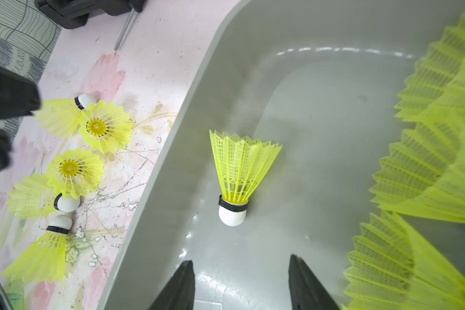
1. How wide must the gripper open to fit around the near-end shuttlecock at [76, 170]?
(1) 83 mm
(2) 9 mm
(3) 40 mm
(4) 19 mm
1
